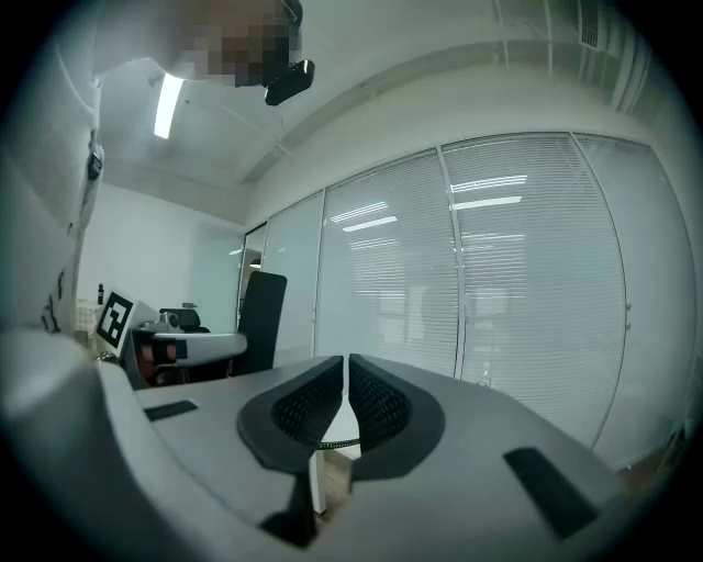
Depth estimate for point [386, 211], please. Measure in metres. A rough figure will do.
1.16 metres
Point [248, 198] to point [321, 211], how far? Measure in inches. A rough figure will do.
88 inches
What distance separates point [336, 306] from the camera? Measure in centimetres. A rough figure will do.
127 centimetres
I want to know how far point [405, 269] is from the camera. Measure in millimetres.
1023 millimetres
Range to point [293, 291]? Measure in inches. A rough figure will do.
62 inches
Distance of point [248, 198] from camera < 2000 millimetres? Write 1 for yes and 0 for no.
0
